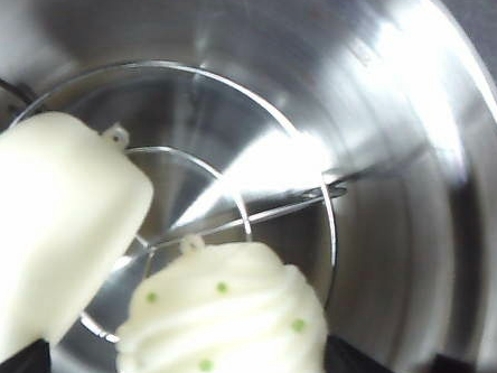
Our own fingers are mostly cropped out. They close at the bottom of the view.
[request] Horizontal and vertical move so the jaws point at the smooth cream-white block seen at (27, 239)? Report lengths in m. Leave out the unit. Positive means right and up.
[reply] (-0.037, 0.030)
